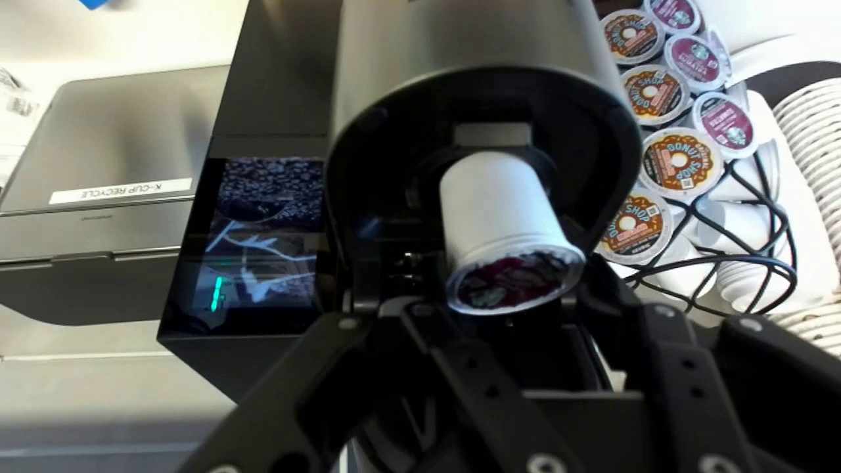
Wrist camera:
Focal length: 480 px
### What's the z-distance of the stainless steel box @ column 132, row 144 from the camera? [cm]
42.8cm.

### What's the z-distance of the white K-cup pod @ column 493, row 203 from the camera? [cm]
14.7cm.

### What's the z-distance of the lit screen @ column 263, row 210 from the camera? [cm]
26.0cm.

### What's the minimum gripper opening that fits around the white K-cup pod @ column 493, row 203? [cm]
3.5cm.

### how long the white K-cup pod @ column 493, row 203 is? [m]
0.052m.

